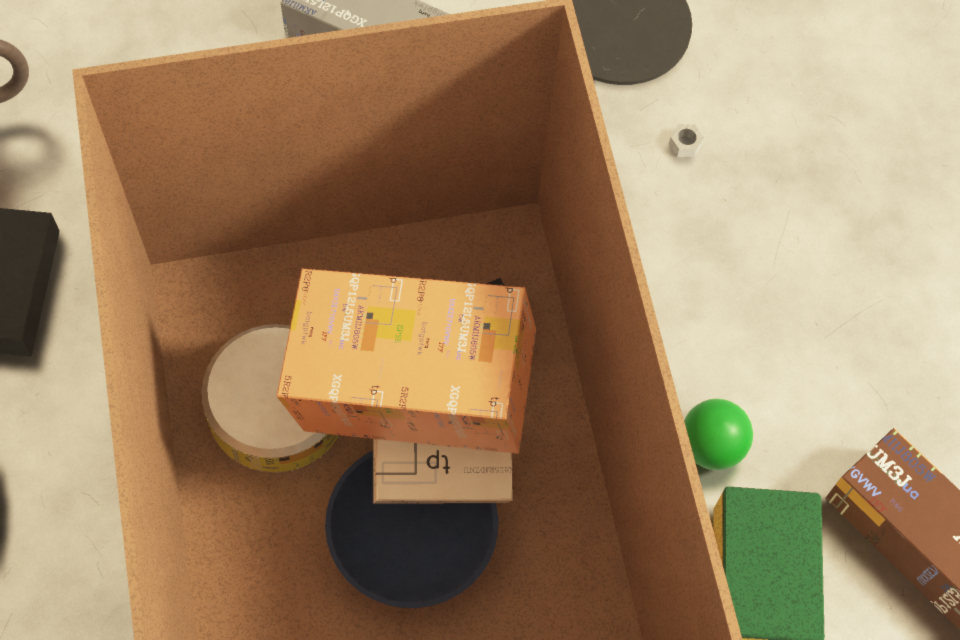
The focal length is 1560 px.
| the box at (409,360) z distance from camera | 81 cm |
| depth to the bowl at (406,542) | 92 cm |
| the nut at (689,133) depth estimate | 104 cm |
| larger camera distance the spot at (465,439) or the spot at (159,637) | the spot at (465,439) |
| dist the box at (409,360) to the bowl at (406,542) | 15 cm |
